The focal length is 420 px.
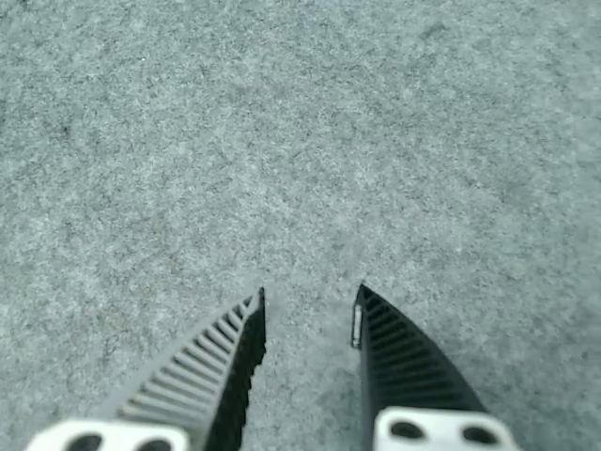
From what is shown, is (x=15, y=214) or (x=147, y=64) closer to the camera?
(x=15, y=214)

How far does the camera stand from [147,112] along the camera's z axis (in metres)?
0.229

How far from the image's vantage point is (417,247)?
194 mm

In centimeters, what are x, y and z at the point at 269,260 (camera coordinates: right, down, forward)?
(-1.4, 1.6, 19.5)

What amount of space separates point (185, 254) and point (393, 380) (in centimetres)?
13.1

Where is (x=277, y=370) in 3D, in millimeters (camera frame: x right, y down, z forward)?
(-9, 60, 177)

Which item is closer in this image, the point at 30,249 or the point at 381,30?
the point at 30,249

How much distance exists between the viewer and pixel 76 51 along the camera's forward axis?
24.6cm

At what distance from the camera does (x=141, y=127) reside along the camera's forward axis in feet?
0.740

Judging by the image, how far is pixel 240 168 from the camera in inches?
8.41

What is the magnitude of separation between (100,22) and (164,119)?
84 mm

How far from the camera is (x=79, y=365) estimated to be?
0.596 ft

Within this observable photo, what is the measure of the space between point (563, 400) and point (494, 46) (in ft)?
0.594

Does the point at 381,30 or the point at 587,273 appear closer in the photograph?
the point at 587,273

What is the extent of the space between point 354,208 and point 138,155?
0.374 feet

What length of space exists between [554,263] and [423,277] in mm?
59

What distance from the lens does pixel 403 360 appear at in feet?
0.323

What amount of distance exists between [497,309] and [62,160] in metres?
0.222

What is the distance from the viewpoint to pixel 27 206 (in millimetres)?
211

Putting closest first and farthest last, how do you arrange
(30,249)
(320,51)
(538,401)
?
(538,401) < (30,249) < (320,51)

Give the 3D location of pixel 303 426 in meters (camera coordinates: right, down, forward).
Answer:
(0.002, 0.079, 0.169)

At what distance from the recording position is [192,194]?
210 mm

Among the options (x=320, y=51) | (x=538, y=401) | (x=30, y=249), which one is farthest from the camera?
(x=320, y=51)
